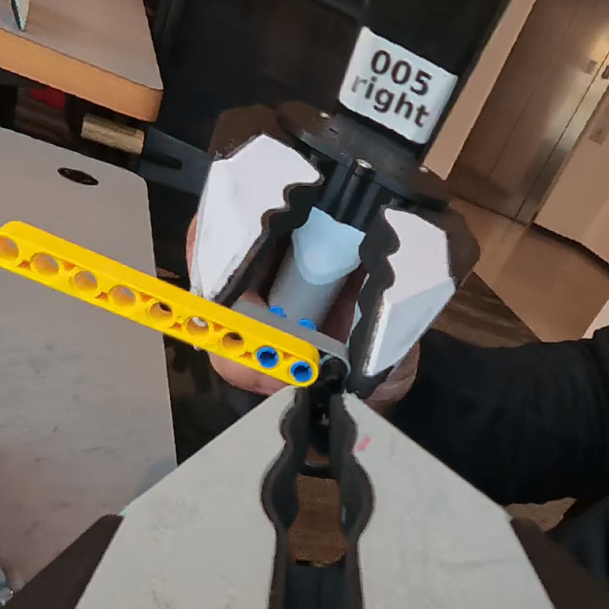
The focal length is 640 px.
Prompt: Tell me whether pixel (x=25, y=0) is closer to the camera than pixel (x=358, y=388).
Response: No.

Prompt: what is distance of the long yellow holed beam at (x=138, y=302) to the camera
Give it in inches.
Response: 5.5 inches.

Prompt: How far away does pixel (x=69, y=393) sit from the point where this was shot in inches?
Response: Roughly 12.6 inches from the viewpoint.

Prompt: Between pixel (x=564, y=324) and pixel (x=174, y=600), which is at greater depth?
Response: It would be pixel (x=564, y=324).

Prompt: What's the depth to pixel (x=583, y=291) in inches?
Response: Approximately 200.0 inches.

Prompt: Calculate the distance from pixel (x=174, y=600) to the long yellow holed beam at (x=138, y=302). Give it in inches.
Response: Close to 3.0 inches.

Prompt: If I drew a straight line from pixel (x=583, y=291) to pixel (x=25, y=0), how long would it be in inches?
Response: approx 198.4 inches

